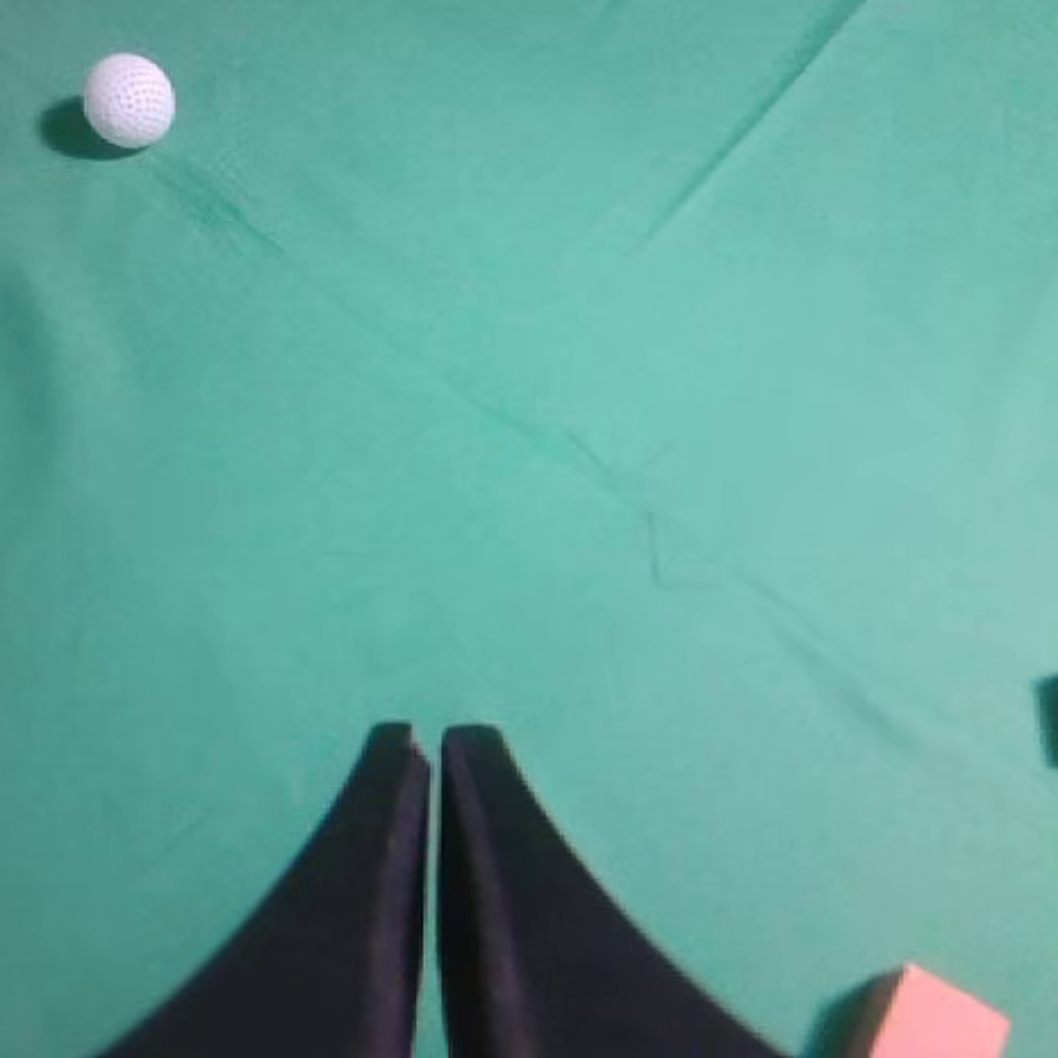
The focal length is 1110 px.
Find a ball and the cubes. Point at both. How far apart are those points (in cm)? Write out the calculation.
Ball: pixel (126, 98), depth ~ 50.1 cm
Cubes: pixel (927, 1020), depth ~ 31.9 cm
Offset across the image ~ 42.5 cm
Depth offset = 50.1 - 31.9 = 18.2 cm
Distance = sqrt(offset across the image**2 + depth offset**2) = sqrt(42.5**2 + 18.2**2) = 46.2 cm
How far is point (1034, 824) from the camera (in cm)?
37.4
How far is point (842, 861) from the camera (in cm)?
37.1
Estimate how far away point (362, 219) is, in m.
0.51
